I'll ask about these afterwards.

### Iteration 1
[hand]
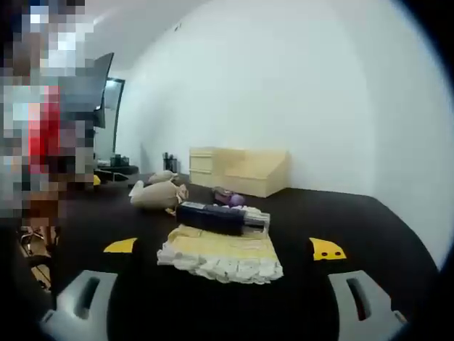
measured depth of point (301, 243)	168 millimeters

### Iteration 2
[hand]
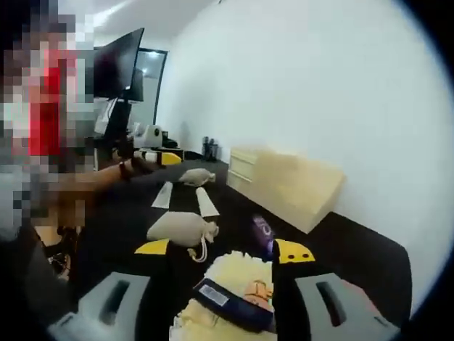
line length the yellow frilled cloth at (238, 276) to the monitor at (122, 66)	932 millimeters

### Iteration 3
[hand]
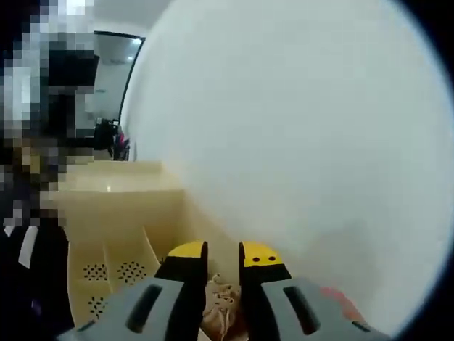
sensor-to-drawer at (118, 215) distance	176 millimeters
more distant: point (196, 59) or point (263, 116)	Point (196, 59)

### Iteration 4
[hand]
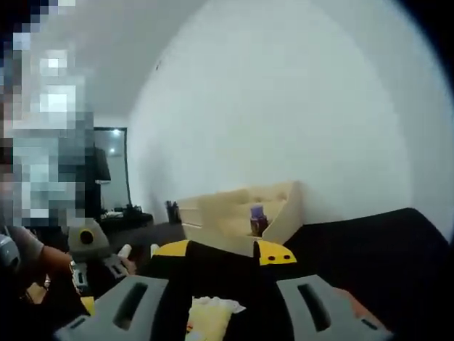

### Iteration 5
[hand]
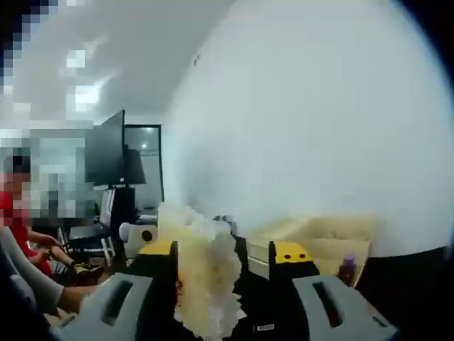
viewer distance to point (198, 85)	1214 millimeters
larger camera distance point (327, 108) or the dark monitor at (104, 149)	The dark monitor at (104, 149)
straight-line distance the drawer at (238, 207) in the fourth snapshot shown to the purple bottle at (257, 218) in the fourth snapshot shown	175 millimeters

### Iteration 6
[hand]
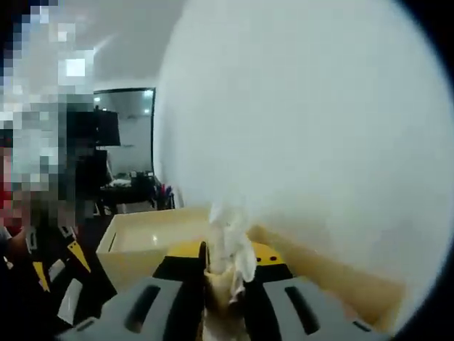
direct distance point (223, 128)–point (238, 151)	72 millimeters
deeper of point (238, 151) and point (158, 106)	Point (158, 106)
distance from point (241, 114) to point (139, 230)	256 millimeters
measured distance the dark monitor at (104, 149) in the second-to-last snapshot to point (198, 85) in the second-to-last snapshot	961 millimeters
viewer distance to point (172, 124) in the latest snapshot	788 millimeters
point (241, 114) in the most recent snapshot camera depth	240 millimeters
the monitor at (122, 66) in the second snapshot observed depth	510 millimeters
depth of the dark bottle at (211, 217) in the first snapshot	178 millimeters
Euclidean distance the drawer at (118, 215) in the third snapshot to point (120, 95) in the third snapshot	2558 millimeters
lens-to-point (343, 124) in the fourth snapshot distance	327 millimeters
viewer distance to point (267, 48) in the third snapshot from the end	455 millimeters
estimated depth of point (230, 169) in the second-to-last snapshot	873 millimeters
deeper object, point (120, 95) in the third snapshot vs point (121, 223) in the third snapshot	Point (120, 95) in the third snapshot
